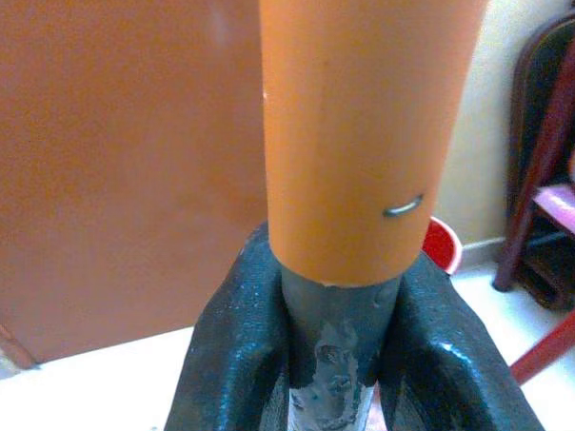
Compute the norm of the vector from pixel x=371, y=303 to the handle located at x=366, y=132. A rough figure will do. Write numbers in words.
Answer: Three centimetres.
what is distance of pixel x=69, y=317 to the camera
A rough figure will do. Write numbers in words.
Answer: Ninety centimetres.
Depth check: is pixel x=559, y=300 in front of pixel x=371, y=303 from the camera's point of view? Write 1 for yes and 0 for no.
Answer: 0
